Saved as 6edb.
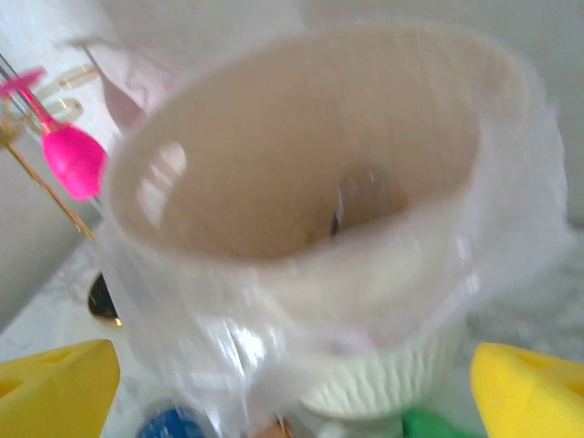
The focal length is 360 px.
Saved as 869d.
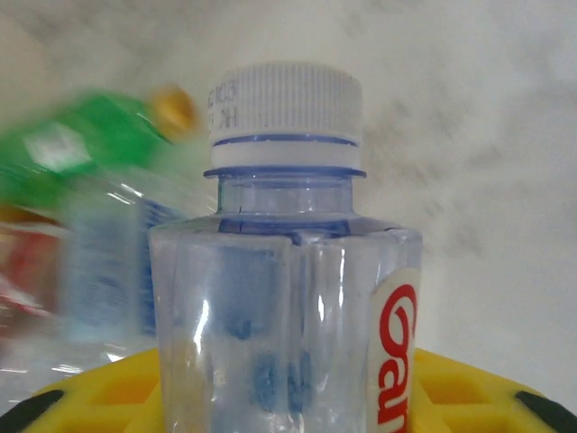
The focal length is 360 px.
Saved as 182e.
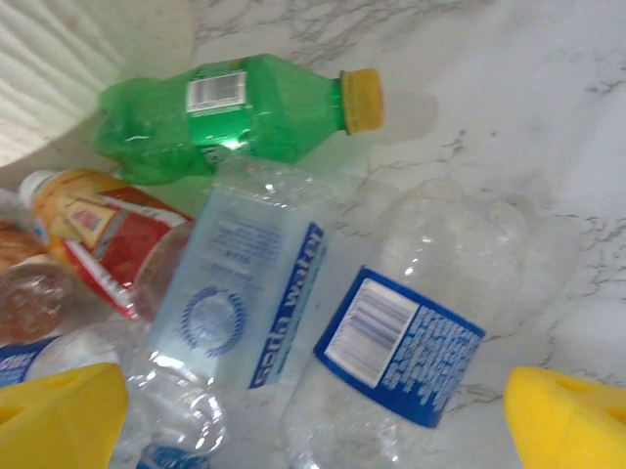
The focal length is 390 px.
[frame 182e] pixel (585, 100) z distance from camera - 0.197 m.
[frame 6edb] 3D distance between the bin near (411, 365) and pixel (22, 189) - 0.744 m.
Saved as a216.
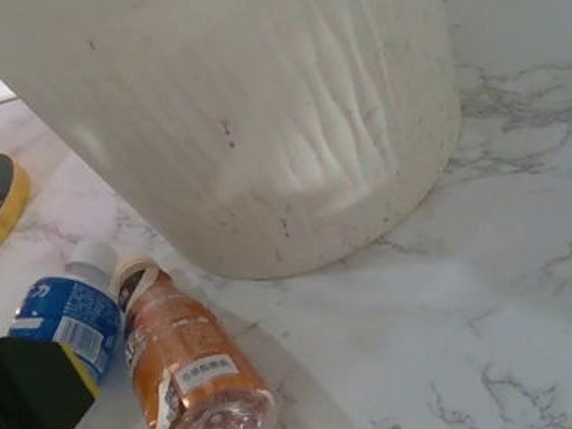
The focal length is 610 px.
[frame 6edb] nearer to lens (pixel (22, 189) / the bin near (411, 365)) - The bin near (411, 365).
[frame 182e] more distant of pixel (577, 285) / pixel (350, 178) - Pixel (350, 178).
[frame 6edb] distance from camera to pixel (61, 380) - 0.073 m.
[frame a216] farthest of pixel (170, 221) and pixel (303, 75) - Pixel (170, 221).
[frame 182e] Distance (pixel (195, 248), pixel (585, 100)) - 0.209 m.
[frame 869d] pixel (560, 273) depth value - 0.170 m.
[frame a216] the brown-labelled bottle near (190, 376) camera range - 0.273 m.
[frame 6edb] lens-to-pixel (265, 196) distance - 0.403 m.
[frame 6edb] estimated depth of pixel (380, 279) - 0.160 m.
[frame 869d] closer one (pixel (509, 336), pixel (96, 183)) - Pixel (509, 336).
